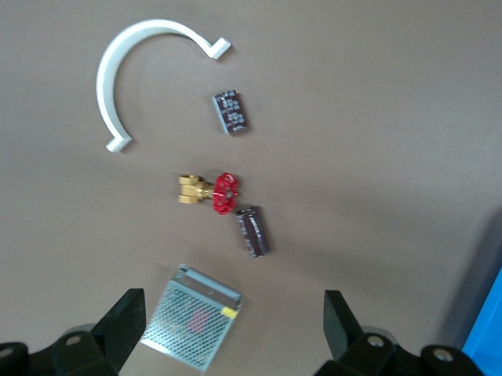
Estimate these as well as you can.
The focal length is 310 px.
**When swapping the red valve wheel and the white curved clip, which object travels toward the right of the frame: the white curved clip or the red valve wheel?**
the white curved clip

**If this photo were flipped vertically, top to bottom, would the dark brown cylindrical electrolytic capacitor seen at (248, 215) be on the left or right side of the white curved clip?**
right

